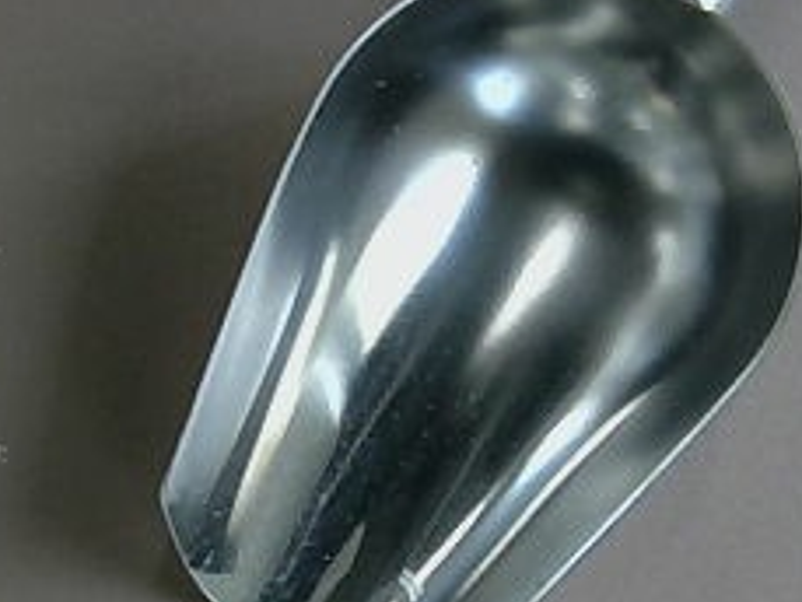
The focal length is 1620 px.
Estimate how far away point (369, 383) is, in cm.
32.3
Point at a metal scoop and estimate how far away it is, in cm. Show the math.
Position in the image: (523, 253)
Endpoints: (396, 7), (800, 209)
Size in the image = √((800 − 396)² + (209 − 7)²) = 452 px
Real size ≈ 8.6 cm
Depth = focal length × real size / size in the image = 1620 × 8.6 / 452 = 30.8 cm
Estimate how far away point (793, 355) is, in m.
0.349
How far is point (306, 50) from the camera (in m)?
0.352
